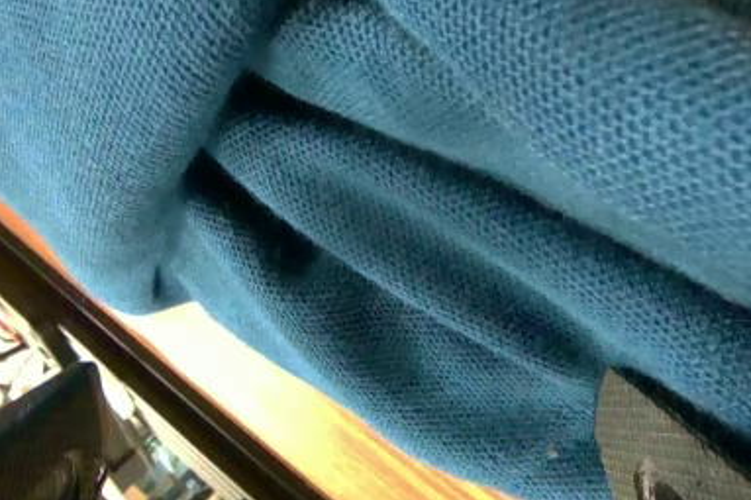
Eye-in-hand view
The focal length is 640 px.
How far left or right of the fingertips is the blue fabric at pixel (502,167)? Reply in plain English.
Measured left/right from the fingertips, the blue fabric sits 16 mm right.
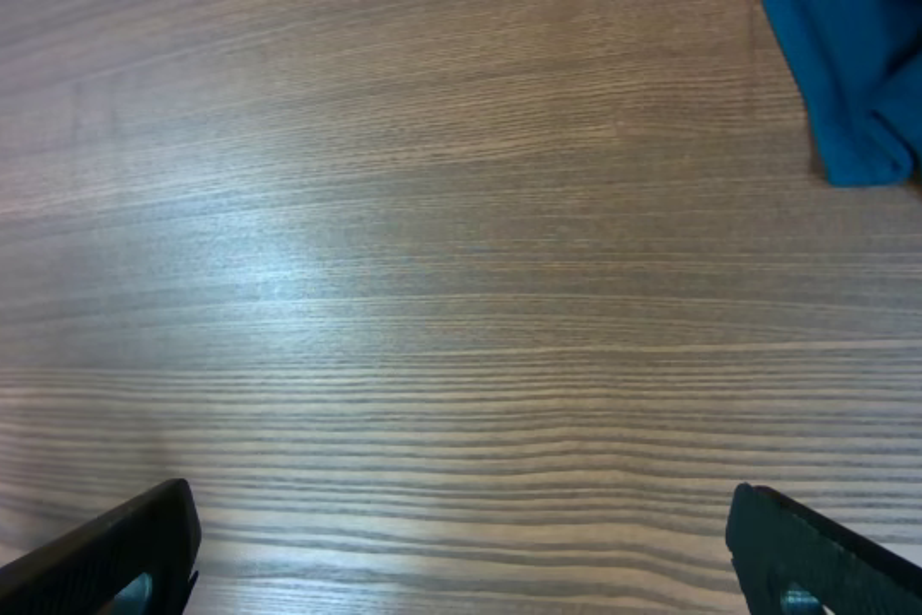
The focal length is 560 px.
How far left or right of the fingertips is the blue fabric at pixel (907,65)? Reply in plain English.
Measured left/right from the fingertips, the blue fabric sits 210 mm right.
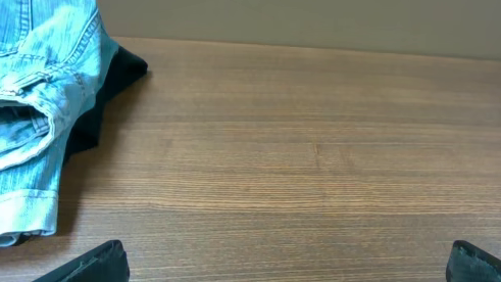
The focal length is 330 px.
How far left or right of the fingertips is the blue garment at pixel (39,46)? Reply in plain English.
Measured left/right from the fingertips, the blue garment at pixel (39,46) sits 256 mm left.
